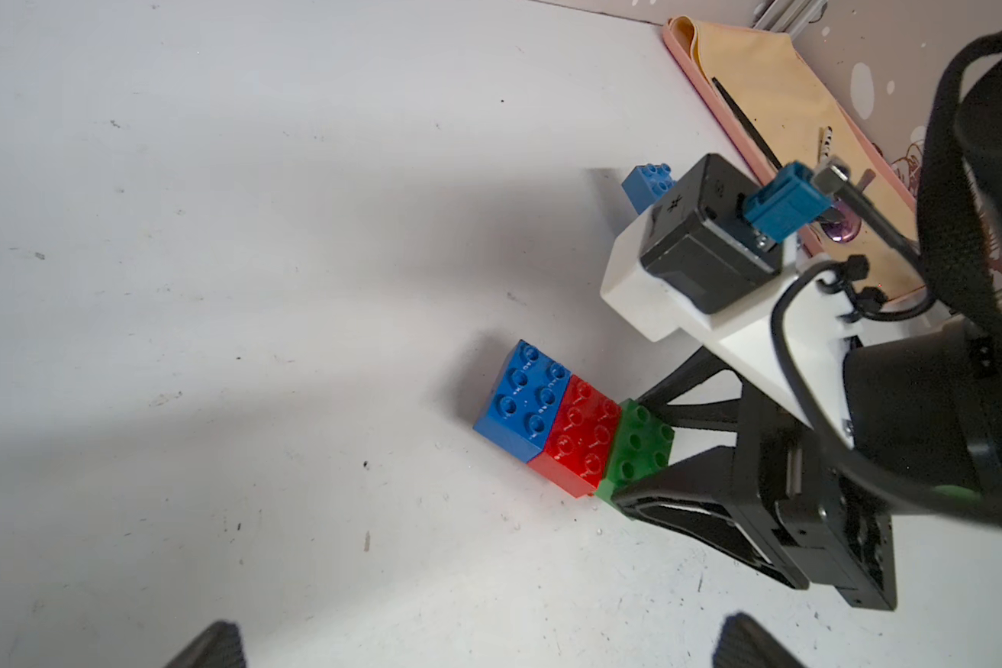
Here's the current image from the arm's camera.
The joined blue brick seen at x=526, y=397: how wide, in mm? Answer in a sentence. Measured across, the joined blue brick seen at x=526, y=397 comes to 33 mm.
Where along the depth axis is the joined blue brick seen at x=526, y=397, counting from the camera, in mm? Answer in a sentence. From the lens, the joined blue brick seen at x=526, y=397 is about 261 mm away.
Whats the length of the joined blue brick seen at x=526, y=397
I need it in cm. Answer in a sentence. Based on the photo, the length of the joined blue brick seen at x=526, y=397 is estimated at 5.0 cm.
